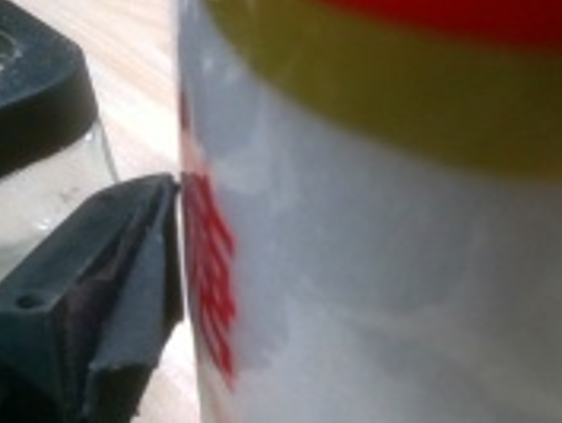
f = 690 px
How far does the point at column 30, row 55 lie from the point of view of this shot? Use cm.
~15.6 centimeters
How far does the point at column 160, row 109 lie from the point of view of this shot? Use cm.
~30.3 centimeters
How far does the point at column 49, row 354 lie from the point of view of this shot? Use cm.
~6.9 centimeters
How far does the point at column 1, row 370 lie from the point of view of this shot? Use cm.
~7.0 centimeters
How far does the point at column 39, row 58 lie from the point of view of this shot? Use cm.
~15.4 centimeters
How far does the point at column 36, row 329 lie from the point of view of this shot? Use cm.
~6.8 centimeters
